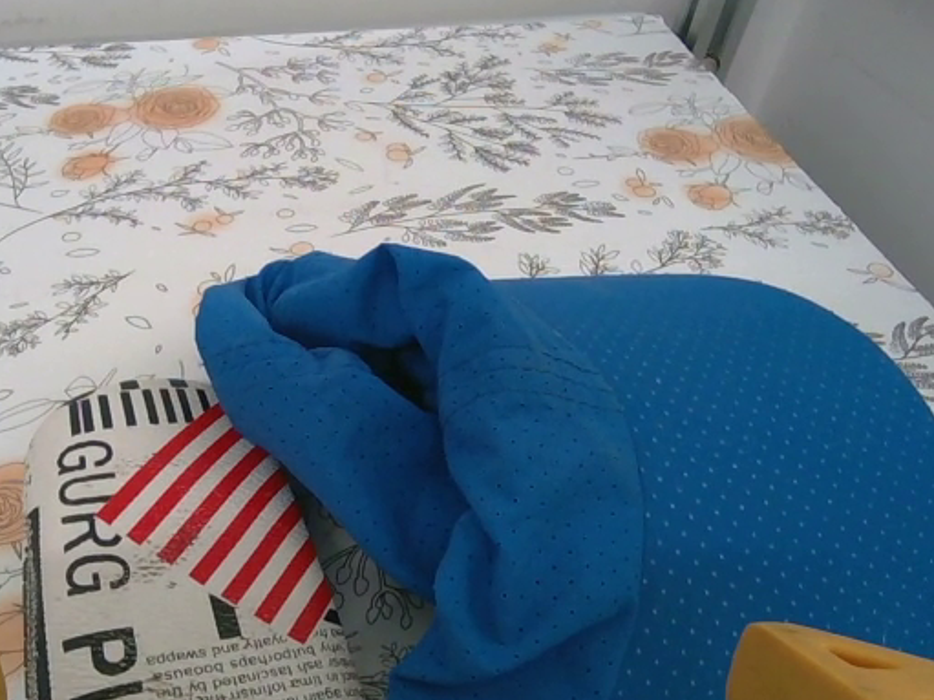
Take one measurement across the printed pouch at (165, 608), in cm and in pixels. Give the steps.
Actual size: about 6.1 cm
Edges: (26, 608), (337, 608)
Apparent size = 337 - 26 = 311 px
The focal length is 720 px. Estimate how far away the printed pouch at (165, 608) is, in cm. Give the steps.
Depth = focal length * actual size / apparent size = 720 * 6.1 / 311 = 14.1 cm
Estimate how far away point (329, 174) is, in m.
0.294
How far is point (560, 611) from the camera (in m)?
0.131
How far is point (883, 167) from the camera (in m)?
0.371
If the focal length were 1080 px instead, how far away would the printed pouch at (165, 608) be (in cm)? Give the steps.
Depth = focal length * actual size / apparent size = 1080 * 6.1 / 311 = 21.2 cm
